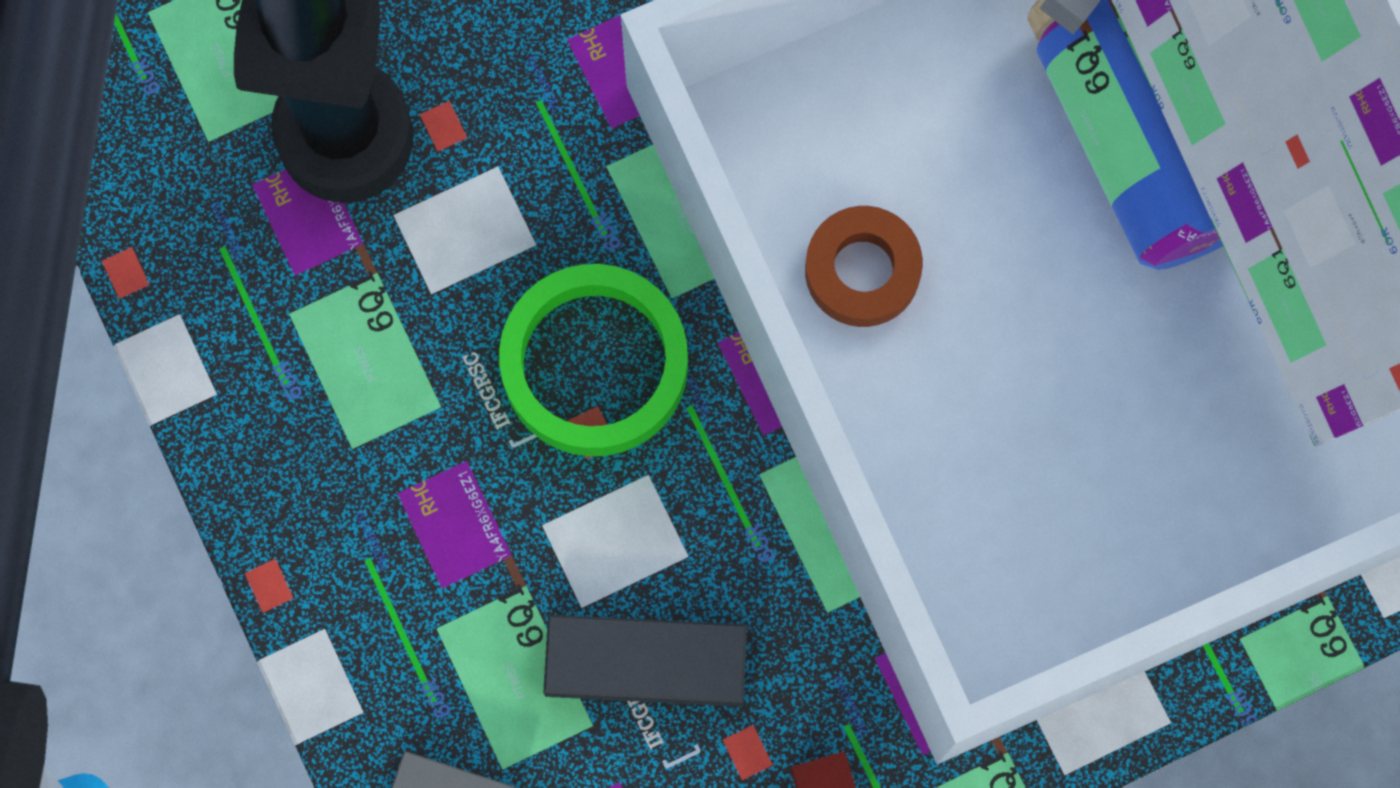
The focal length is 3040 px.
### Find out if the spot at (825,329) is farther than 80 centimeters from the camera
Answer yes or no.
yes

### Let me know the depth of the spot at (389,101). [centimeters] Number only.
161

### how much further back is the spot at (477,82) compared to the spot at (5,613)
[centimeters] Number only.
69

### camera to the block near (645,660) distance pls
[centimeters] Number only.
156

